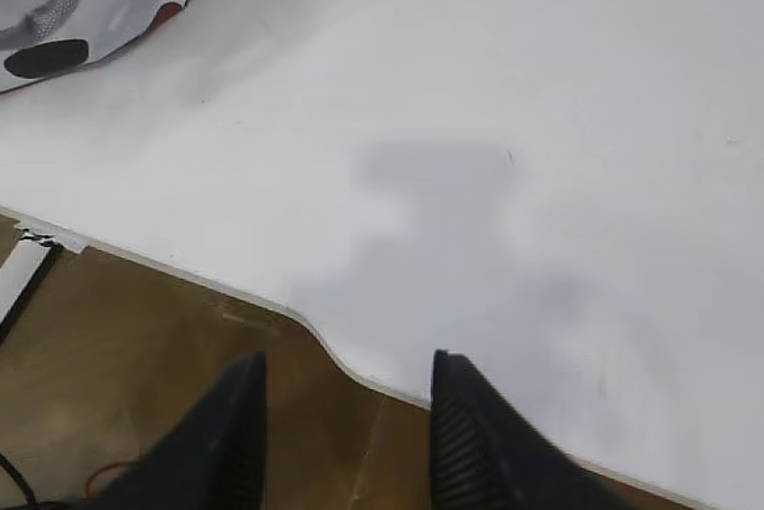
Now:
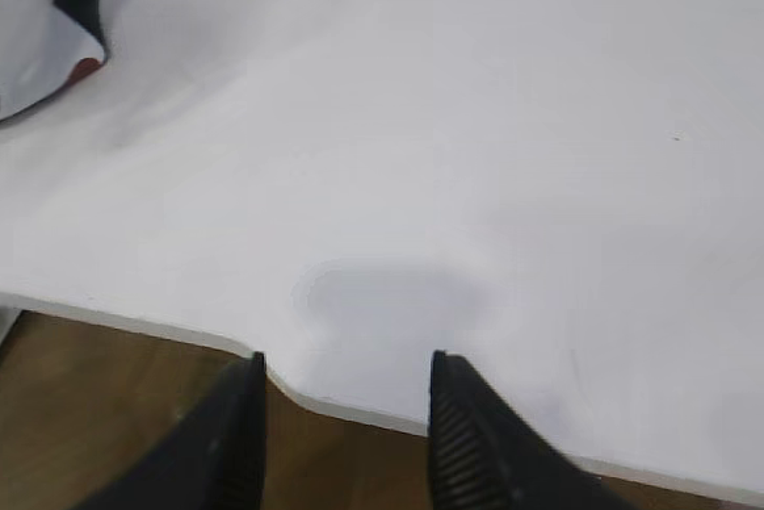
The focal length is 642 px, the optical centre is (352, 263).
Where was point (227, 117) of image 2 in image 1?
[301, 79]
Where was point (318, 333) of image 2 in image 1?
[370, 312]
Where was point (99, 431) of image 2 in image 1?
[149, 320]
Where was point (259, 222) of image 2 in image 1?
[324, 195]
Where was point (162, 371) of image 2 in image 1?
hidden
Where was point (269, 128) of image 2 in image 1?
[341, 95]
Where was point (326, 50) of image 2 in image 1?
[404, 11]
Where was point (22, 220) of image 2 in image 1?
[108, 170]
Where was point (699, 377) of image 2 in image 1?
[718, 396]
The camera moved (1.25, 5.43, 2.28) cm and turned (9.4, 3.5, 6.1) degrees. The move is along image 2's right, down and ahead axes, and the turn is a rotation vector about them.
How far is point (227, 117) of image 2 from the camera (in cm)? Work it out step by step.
Match in image 1: (301, 79)
Lens distortion: small
Corrected for the turn = (301, 79) rotated by (-9.4, -3.5, -6.1) degrees = (250, 196)
Disparity in y = 196 - 117 = 79 px
Pixels from centre = 196 - 263 = -67 px
Depth = (focal length * move down - pixels from centre * move ahead) / disparity = (642 * 5.43 - (-67) * 2.28) / 79 = (3486.06 - (-152.76)) / 79 = 3638.82 / 79 = 46.1 cm
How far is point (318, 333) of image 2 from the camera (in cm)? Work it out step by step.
Match in image 1: (370, 312)
Lens distortion: small
Corrected for the turn = (370, 312) rotated by (-9.4, -3.5, -6.1) degrees = (342, 420)
Disparity in y = 420 - 333 = 87 px
Pixels from centre = 420 - 263 = 157 px
Depth = (focal length * move down - pixels from centre * move ahead) / disparity = (642 * 5.43 - 157 * 2.28) / 87 = (3486.06 - 357.96) / 87 = 3128.1 / 87 = 36.0 cm
